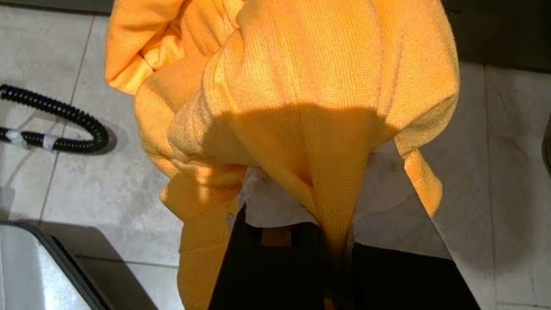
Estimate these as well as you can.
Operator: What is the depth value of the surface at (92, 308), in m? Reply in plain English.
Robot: The surface at (92, 308) appears at a camera distance of 0.434 m.
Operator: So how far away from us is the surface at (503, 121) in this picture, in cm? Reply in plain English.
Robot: Measured from the camera, the surface at (503, 121) is 76.9 cm away.
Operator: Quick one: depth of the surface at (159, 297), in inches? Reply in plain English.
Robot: The depth of the surface at (159, 297) is 26.1 in.
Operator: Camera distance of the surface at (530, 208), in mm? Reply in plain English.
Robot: Measured from the camera, the surface at (530, 208) is 734 mm away.
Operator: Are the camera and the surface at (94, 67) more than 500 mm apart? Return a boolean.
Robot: True
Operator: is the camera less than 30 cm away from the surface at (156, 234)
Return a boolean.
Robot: False
